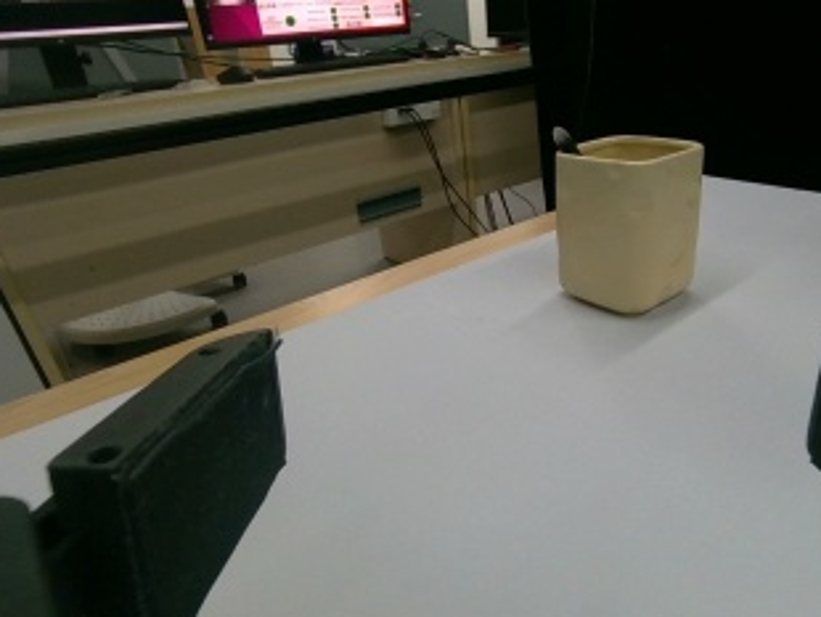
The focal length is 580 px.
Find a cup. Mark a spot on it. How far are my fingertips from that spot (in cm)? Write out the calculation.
Where the fingertips would meet: at (532, 356), depth ~ 11.4 cm
Cup: at (628, 218), depth ~ 36.9 cm
Forward = object depth - fingertip depth = 36.9 - 11.4 = 25.5 cm
Right of the fingertips ~ 8.4 cm
Down from the fingertips ~ -7.1 cm
Total distance = sqrt(forward**2 + right**2 + down**2) = sqrt(25.5**2 + 8.4**2 + (-7.1)**2) = 27.8 cm
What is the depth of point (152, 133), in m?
0.967
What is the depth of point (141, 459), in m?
0.061
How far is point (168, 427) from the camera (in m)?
0.067
